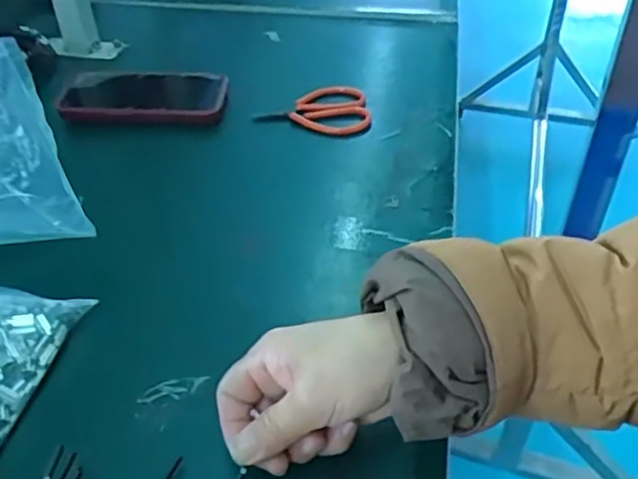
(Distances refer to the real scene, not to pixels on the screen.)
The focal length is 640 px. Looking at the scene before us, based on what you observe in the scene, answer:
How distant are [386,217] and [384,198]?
0.93 inches

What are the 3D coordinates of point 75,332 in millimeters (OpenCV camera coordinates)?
(-171, 65, 450)

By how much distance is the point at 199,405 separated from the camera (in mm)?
408

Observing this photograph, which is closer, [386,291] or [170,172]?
[386,291]

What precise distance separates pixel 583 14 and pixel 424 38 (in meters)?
1.79

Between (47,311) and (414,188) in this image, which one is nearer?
(47,311)

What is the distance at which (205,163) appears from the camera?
601mm

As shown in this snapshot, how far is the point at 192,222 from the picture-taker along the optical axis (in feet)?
1.75

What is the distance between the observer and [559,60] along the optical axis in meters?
1.69

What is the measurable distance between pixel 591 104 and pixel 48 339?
1736 mm

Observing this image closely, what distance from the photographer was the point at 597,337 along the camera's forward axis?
12.64 inches

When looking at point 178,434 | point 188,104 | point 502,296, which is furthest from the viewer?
point 188,104

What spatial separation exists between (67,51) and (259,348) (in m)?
0.56

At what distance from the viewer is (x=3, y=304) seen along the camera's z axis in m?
0.44

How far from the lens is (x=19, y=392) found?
0.40m

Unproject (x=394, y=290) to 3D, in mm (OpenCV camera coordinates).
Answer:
(38, 25, 320)

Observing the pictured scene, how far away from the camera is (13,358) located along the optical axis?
0.41 m

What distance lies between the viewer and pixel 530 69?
5.921ft

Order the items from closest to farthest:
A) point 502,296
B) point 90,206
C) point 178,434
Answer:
point 502,296 → point 178,434 → point 90,206

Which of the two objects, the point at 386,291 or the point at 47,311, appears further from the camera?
the point at 47,311

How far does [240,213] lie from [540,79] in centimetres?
147.9

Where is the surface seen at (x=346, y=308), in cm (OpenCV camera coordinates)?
(2.1, 5.2, 48.0)

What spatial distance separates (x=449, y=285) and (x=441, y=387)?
0.05 m
